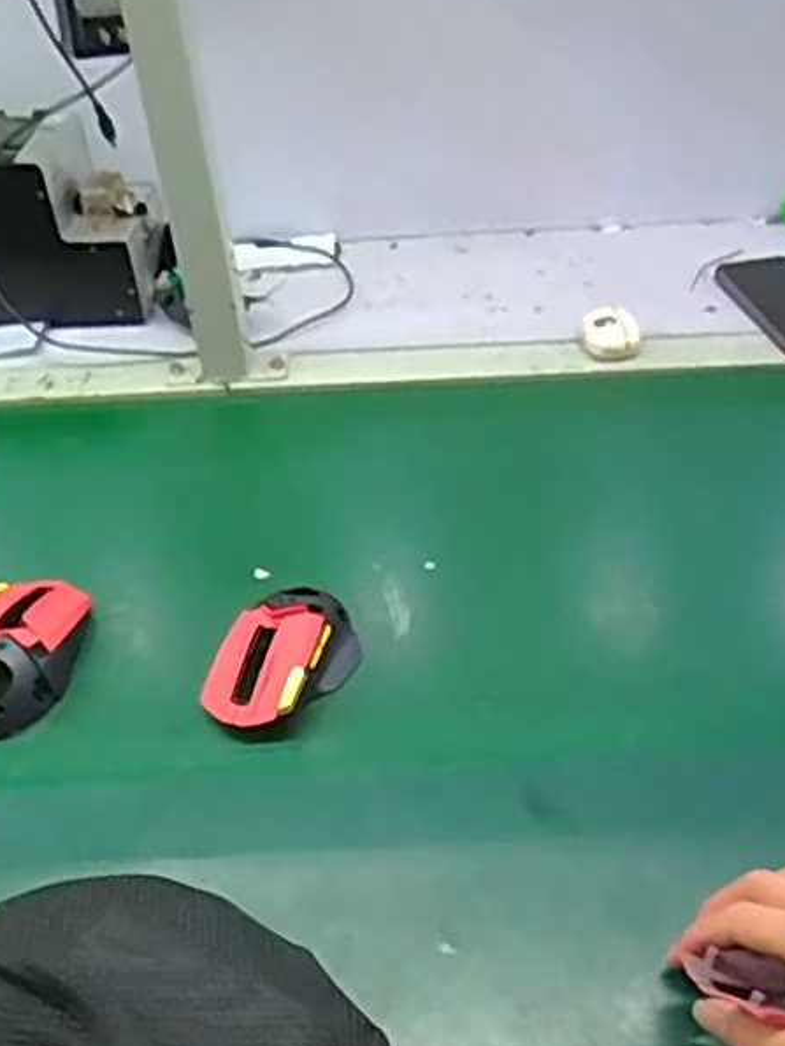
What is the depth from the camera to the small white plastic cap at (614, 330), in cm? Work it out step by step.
Edges: (580, 333), (641, 333)
True size across the line of sight ≈ 5.1 cm
Size in the image = 641 - 580 = 61 px
Focal length ≈ 1020 px
Depth = focal length * true size / size in the image = 1020 * 5.1 / 61 = 85.3 cm
